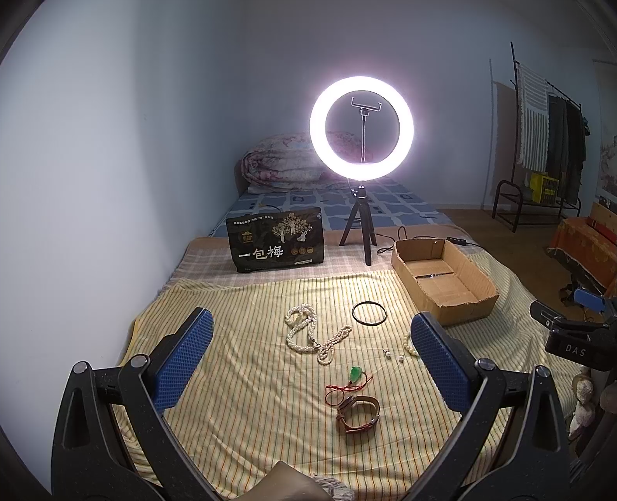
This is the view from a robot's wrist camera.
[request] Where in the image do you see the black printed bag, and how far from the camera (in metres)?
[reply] (x=276, y=243), 0.59 m
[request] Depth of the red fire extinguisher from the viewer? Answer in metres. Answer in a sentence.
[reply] The camera can't see the red fire extinguisher from here.
